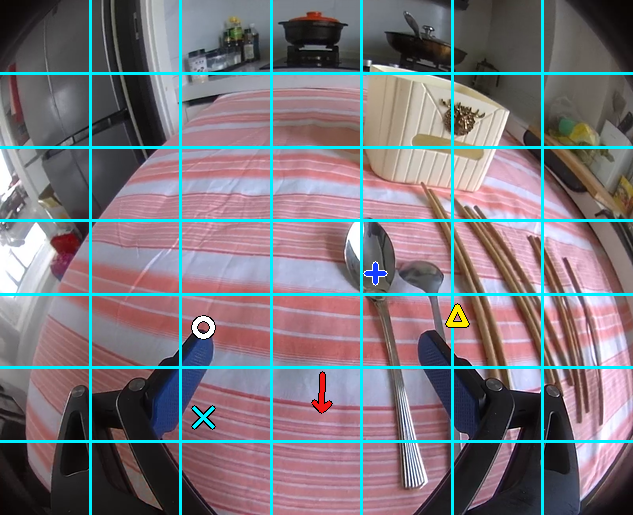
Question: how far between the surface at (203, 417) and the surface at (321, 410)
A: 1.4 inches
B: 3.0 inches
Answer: B

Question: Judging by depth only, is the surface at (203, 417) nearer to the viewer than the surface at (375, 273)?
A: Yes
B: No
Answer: A

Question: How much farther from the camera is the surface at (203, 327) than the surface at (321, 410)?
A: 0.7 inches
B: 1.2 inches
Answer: B

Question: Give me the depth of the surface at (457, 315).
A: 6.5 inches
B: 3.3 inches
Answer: A

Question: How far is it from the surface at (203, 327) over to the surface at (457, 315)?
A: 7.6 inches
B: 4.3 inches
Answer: A

